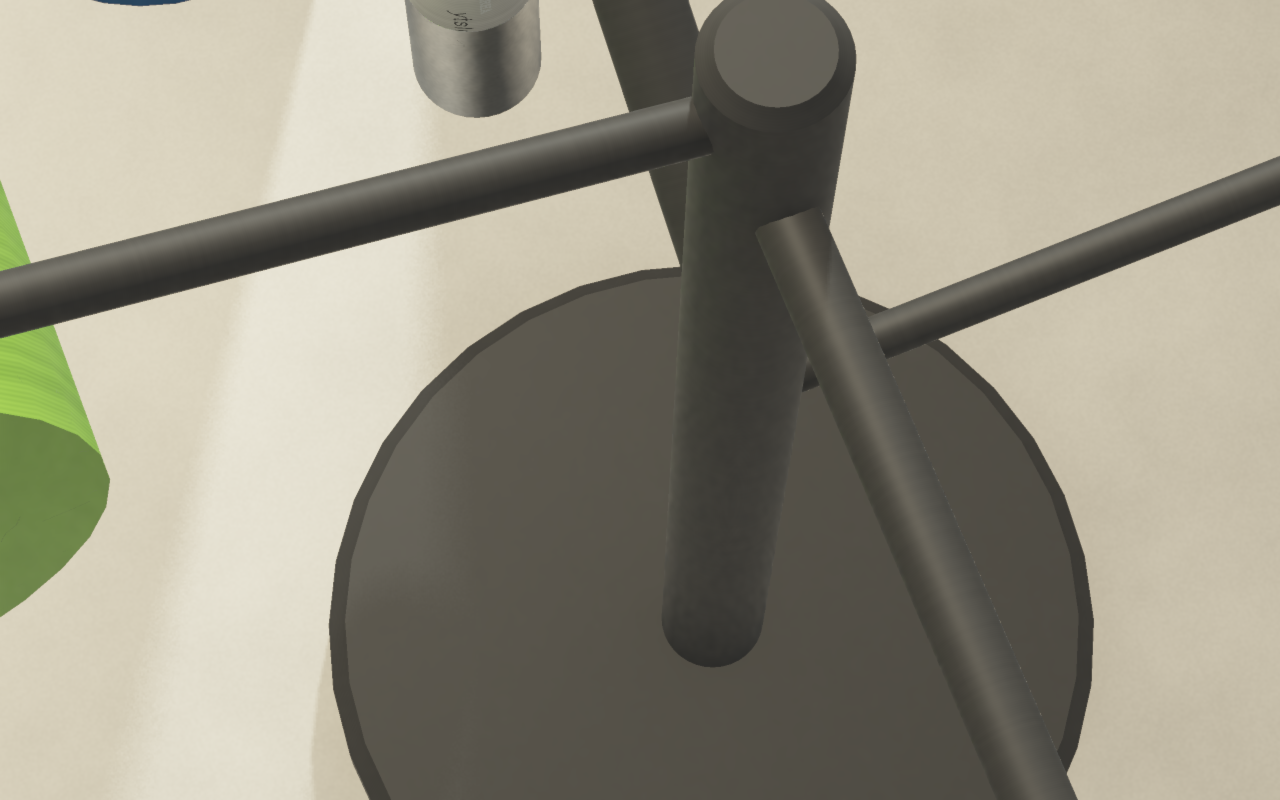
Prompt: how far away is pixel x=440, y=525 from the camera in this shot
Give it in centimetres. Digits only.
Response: 58.6

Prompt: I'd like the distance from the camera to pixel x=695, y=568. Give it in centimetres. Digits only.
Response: 52.4

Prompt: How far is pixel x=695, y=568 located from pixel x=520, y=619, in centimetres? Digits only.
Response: 6.4

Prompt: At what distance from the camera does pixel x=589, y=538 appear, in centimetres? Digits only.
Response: 58.5

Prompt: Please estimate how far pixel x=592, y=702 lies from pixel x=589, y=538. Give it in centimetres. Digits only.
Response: 2.9

